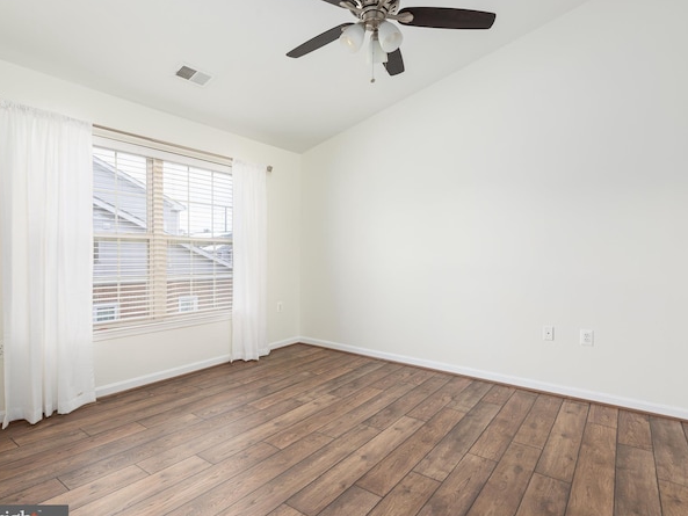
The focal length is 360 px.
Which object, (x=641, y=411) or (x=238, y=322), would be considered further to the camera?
(x=238, y=322)

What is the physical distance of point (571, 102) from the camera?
3.05 metres

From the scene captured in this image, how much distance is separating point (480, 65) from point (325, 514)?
384cm

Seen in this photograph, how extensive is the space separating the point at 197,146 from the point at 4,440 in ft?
9.10

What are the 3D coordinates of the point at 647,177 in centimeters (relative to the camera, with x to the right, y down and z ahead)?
(234, -62, 276)

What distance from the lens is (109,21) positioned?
7.80 ft

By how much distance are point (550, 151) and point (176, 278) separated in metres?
3.69

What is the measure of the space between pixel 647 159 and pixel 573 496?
2487 millimetres

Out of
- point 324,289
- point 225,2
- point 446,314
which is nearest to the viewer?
point 225,2

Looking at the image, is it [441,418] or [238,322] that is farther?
[238,322]

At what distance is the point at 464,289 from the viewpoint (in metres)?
3.59

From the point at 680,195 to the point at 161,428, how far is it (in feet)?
13.5

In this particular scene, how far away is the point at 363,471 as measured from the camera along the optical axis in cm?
201

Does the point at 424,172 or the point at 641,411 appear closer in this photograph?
the point at 641,411

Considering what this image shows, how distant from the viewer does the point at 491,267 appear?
3449 mm

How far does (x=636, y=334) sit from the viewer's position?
110 inches

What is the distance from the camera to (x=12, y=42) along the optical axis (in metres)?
2.40

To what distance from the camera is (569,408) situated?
284 centimetres

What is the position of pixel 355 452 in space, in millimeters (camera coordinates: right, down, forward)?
(71, 1184, 2206)

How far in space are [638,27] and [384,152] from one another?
7.80 feet

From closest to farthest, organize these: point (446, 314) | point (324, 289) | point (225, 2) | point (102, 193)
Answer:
1. point (225, 2)
2. point (102, 193)
3. point (446, 314)
4. point (324, 289)

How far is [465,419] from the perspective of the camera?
105 inches

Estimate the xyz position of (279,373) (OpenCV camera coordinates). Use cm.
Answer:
(-66, 118, 369)
